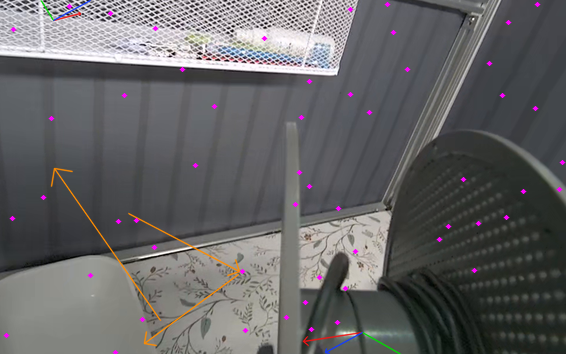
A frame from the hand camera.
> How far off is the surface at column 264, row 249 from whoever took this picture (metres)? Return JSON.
{"answer_m": 0.719}
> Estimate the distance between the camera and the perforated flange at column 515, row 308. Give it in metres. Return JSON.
{"answer_m": 0.106}
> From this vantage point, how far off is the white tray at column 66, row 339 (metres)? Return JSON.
{"answer_m": 0.511}
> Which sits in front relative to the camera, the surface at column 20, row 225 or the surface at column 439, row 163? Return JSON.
{"answer": "surface at column 439, row 163"}
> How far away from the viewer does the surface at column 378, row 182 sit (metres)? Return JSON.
{"answer_m": 0.915}
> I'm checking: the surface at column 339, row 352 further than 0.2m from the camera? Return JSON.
{"answer": false}
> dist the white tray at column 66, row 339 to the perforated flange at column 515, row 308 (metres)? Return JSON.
{"answer_m": 0.546}
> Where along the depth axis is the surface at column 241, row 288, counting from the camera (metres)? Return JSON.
{"answer_m": 0.645}
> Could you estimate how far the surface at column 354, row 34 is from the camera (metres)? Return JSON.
{"answer_m": 0.632}
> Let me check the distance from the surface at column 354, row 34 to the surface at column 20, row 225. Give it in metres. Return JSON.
{"answer_m": 0.565}
